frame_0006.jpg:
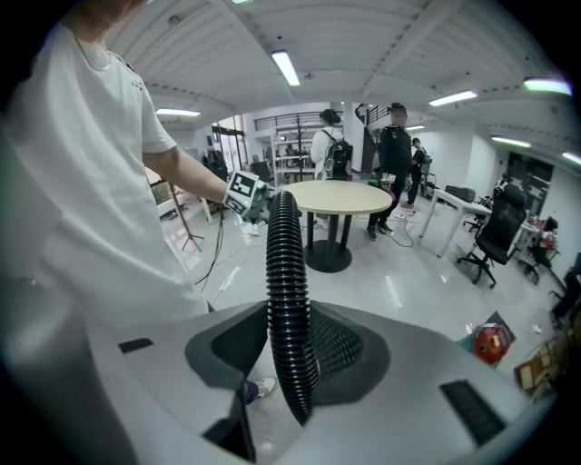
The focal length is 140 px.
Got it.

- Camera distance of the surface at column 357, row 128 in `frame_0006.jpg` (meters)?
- about 3.95 metres
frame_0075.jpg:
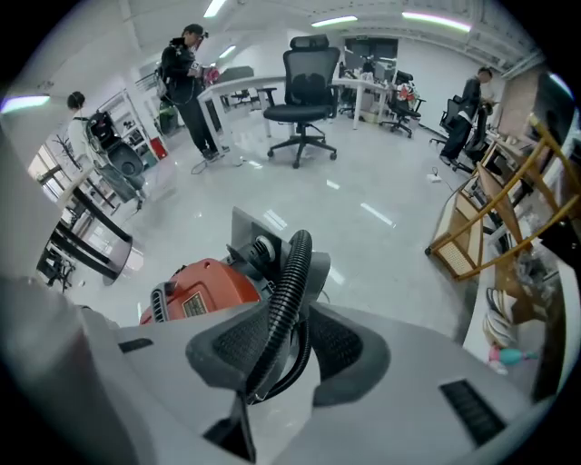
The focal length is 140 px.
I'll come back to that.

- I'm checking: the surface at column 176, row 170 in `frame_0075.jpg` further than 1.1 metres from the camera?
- yes
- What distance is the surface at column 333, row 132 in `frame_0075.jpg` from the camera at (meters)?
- about 1.67 metres
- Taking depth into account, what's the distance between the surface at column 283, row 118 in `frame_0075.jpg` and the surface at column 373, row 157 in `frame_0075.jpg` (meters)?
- about 0.98 metres
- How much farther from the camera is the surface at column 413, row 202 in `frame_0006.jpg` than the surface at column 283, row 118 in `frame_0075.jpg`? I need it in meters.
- 1.74 metres
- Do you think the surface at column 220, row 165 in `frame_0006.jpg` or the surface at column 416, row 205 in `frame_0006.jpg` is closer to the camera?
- the surface at column 220, row 165 in `frame_0006.jpg`
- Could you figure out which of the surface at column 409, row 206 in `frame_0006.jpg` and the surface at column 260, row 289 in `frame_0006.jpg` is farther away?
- the surface at column 409, row 206 in `frame_0006.jpg`
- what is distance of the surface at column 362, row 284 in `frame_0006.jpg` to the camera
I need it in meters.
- about 1.18 metres
